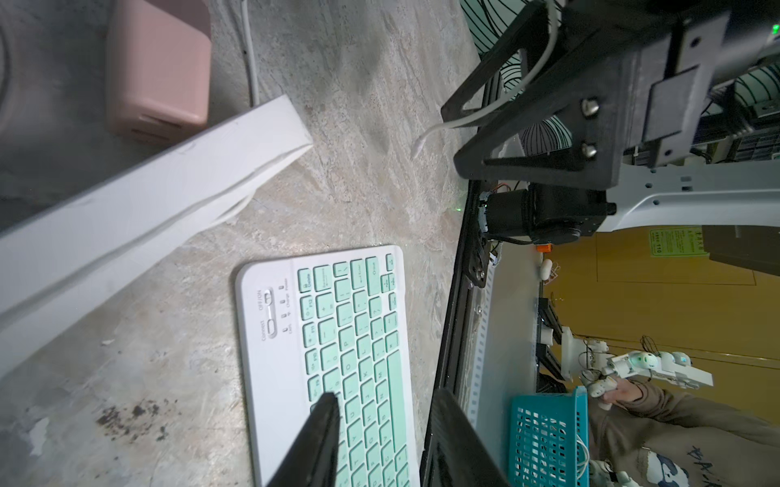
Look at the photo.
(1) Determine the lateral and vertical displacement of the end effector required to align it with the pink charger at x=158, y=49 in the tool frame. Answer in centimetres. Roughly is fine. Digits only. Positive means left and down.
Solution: (8, -10)
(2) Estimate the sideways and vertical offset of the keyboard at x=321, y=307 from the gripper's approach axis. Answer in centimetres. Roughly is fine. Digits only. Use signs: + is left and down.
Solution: (4, 3)
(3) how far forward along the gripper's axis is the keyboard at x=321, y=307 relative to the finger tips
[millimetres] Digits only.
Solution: 87
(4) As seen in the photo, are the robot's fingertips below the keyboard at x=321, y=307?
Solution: yes
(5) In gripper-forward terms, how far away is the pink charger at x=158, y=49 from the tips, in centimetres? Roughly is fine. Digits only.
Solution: 6
